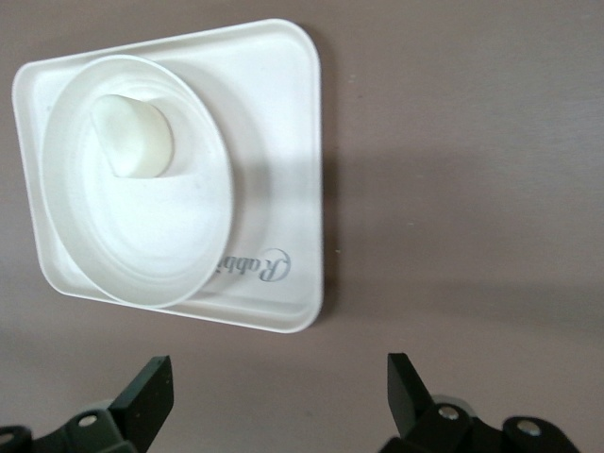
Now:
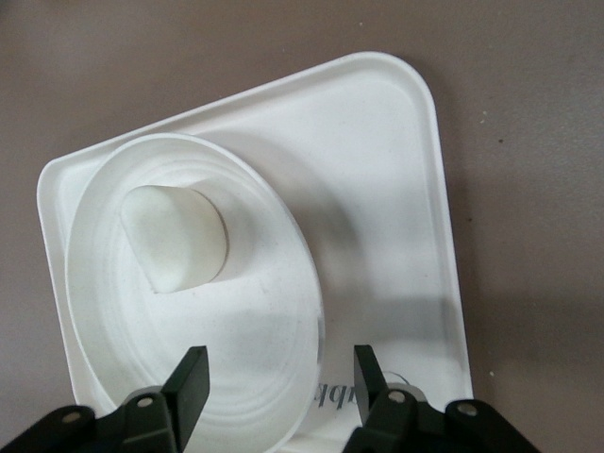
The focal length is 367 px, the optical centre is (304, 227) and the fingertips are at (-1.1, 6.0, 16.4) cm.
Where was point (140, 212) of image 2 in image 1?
[107, 114]
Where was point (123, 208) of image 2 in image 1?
[93, 109]
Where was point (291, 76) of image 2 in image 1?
[229, 27]
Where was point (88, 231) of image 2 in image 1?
[61, 128]
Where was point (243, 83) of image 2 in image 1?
[195, 25]
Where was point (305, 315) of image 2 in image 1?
[224, 206]
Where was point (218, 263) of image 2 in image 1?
[165, 162]
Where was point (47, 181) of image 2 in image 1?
[23, 81]
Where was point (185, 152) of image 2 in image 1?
[146, 73]
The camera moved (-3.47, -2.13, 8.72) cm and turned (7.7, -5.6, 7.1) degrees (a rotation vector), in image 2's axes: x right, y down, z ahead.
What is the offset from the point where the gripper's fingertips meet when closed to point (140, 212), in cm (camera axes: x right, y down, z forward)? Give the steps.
Match in image 1: (107, 114)
Lens distortion: small, but the point shifts too little to triangulate reliably
Depth: about 20.2 cm
Right of the camera = (x - centre x) * depth / focal length = (140 - 304) * 20.2 / 367 = -9.0 cm
Down from the camera = (y - centre y) * depth / focal length = (212 - 227) * 20.2 / 367 = -0.8 cm
From the fingertips = (right, down, depth) - fingertips = (-9.0, -0.8, 20.2) - (-1.1, 6.0, 16.4) = (-7.9, -6.8, 3.8) cm
Between the fingers? no
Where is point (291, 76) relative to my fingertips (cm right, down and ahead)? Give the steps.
Match in image 1: (229, 27)
Lens distortion: small
Without the rotation = (229, 27) rotated by (-7.7, 5.6, -7.1) degrees = (250, 97)
Disparity in x = 250 - 291 = -41 px
Pixels from centre = 250 - 304 = -54 px
Depth = (focal length * move right - pixels from centre * move ahead) / disparity = (367 * (-3.47) - (-54) * 8.72) / (-41) = (-1273.49 - (-470.88)) / (-41) = -802.61 / (-41) = 19.6 cm
Right of the camera = (x - centre x) * depth / focal length = (291 - 304) * 19.6 / 367 = -0.7 cm
Down from the camera = (y - centre y) * depth / focal length = (76 - 227) * 19.6 / 367 = -8.1 cm
From the fingertips = (right, down, depth) - fingertips = (-0.7, -8.1, 19.6) - (-1.1, 6.0, 16.4) = (0.4, -14.1, 3.2) cm
Between the fingers? no
